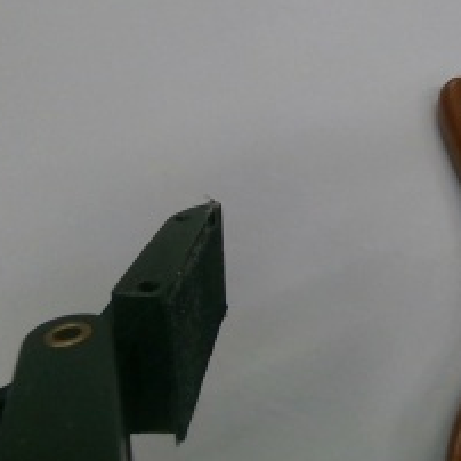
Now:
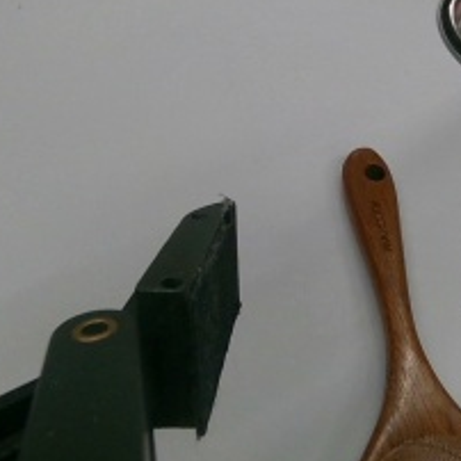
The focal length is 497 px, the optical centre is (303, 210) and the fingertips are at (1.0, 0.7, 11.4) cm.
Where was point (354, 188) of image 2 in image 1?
[456, 113]
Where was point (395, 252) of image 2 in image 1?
out of view
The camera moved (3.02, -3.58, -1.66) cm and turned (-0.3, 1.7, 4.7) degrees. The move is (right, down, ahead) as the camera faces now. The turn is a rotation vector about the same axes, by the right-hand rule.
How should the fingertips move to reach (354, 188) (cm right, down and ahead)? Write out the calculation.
Match in image 1: (456, 113)
Lens distortion: small
Without the rotation = (456, 113) rotated by (0.3, -1.7, -4.7) degrees = (432, 100)
Parallax in y = 100 − 188 = -88 px
Pixels from centre = 100 − 210 = -110 px
Depth = (focal length × move down − pixels from centre × move ahead) / parallax = (497 × (-3.58) − (-110) × (-1.66)) / (-88) = (-1779.26 − 182.6) / (-88) = -1961.86 / (-88) = 22.3 cm
Right of the camera = (x − centre x) × depth / focal length = (354 − 303) × 22.3 / 497 = 2.3 cm
Down from the camera = (y − centre y) × depth / focal length = (188 − 210) × 22.3 / 497 = -1.0 cm
From the fingertips = (right, down, depth) − fingertips = (2.3, -1.0, 22.3) − (1.0, 0.7, 11.4) = (1.3, -1.7, 10.9) cm
If I closed now, would that point be between the fingertips? no
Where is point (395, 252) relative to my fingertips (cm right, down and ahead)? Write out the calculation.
Match in image 1: out of view, so can't triangulate
Depth ≈ 20.7 cm
Right of the camera = (x − centre x) × depth / focal length = (395 − 303) × 20.7 / 497 = 3.8 cm
Down from the camera = (y − centre y) × depth / focal length = (252 − 210) × 20.7 / 497 = 1.7 cm
From the fingertips = (right, down, depth) − fingertips = (3.8, 1.7, 20.7) − (1.0, 0.7, 11.4) = (2.8, 1.0, 9.3) cm
If I closed now, would that point be between the fingertips? no
